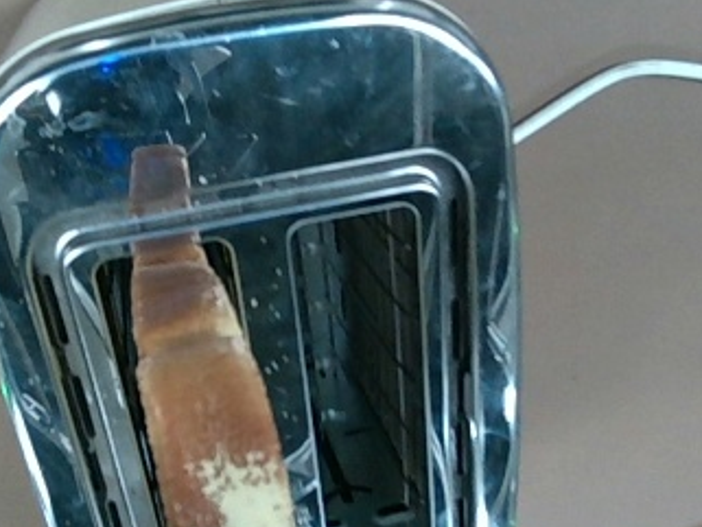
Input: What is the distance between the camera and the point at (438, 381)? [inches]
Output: 10 in
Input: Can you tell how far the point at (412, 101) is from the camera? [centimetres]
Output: 22 cm
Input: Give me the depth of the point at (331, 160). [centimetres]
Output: 22 cm
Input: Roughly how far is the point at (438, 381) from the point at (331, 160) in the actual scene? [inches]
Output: 3 in
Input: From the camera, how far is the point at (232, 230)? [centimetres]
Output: 22 cm
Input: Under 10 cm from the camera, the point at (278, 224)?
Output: No
